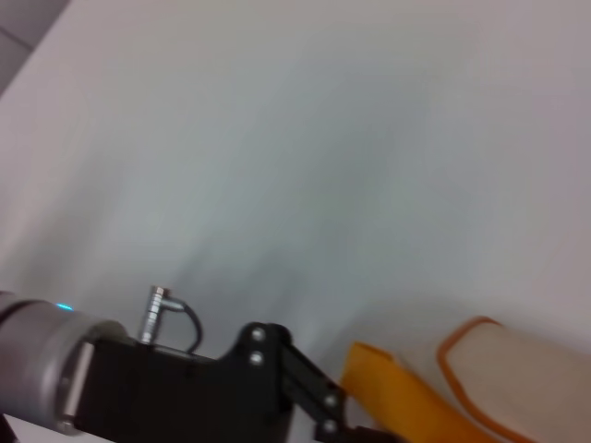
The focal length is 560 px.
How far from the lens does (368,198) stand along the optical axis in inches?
14.42

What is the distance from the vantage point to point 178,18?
472mm

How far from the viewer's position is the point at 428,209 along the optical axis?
350mm

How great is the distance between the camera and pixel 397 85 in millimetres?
383

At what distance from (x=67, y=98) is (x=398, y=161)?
0.308 metres

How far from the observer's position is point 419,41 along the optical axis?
386mm

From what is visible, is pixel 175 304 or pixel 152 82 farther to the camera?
pixel 152 82

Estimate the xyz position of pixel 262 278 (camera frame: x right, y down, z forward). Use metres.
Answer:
(-0.026, 0.038, 0.379)

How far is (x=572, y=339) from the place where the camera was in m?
0.302

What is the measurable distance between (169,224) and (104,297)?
74mm

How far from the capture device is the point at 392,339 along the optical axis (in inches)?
13.28

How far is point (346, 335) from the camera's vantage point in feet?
1.139

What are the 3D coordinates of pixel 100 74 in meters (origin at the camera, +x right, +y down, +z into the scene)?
(-0.175, -0.129, 0.490)

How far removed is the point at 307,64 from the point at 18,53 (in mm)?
331

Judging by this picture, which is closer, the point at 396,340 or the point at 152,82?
the point at 396,340

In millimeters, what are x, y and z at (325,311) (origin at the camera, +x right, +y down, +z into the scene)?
(15, 57, 356)

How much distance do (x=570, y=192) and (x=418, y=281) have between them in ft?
0.326

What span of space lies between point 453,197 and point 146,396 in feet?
0.697

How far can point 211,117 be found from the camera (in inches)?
16.98

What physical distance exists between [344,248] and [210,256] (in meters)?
0.100
